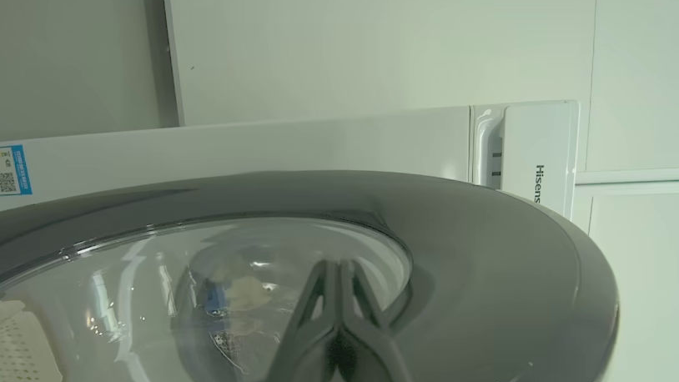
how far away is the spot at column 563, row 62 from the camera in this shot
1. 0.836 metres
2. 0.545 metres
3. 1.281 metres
1
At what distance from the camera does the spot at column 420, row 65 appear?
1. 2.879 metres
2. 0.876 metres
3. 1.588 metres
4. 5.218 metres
2
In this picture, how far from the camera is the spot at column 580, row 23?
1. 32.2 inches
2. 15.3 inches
1
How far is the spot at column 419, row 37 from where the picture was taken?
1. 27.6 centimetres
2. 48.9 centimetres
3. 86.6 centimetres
3
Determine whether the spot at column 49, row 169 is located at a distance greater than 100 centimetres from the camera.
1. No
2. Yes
1
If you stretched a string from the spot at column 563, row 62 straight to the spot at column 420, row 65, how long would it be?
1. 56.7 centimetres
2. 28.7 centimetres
2
